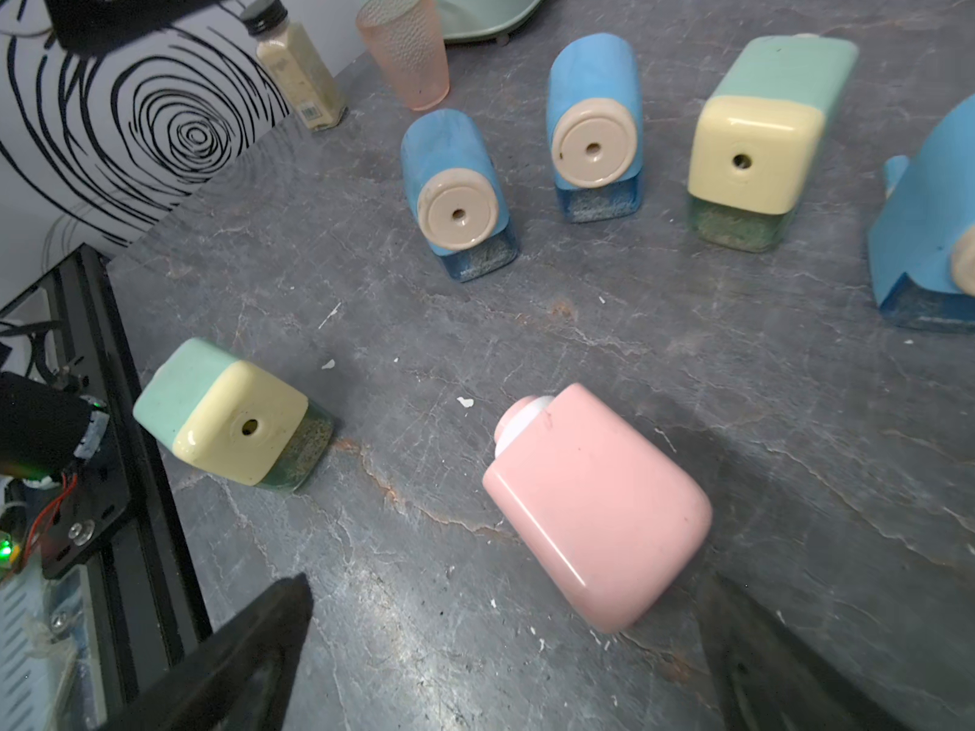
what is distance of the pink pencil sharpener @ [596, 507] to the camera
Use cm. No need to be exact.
Somewhere near 13 centimetres.
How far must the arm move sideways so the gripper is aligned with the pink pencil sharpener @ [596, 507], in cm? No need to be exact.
Close to 3 centimetres right.
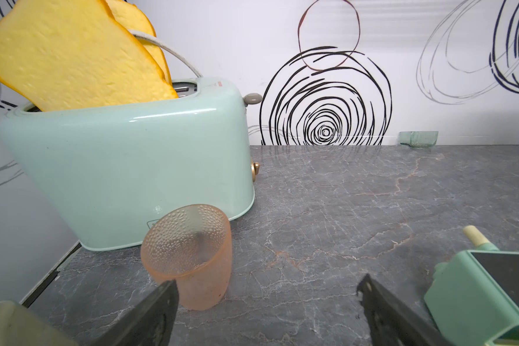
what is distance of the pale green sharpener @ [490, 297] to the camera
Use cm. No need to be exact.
Somewhere near 13 centimetres.
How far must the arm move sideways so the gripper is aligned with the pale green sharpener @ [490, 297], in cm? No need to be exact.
Close to 15 centimetres right.
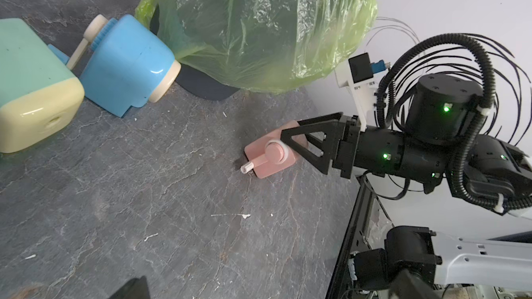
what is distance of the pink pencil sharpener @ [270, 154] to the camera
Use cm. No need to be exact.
Somewhere near 39 centimetres.
